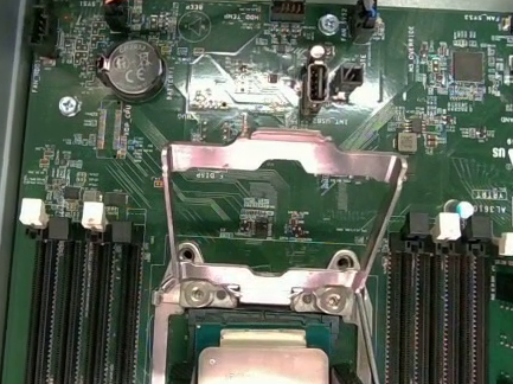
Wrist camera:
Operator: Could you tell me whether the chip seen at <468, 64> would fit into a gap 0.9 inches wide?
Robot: yes
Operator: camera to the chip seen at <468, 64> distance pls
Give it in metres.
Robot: Approximately 0.173 metres.
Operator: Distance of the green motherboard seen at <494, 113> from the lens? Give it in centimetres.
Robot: Somewhere near 17.1 centimetres.
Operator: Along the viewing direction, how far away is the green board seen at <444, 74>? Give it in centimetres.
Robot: 17.3 centimetres or so.
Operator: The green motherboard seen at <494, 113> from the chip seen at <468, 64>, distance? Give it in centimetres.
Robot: My estimate is 2.0 centimetres.
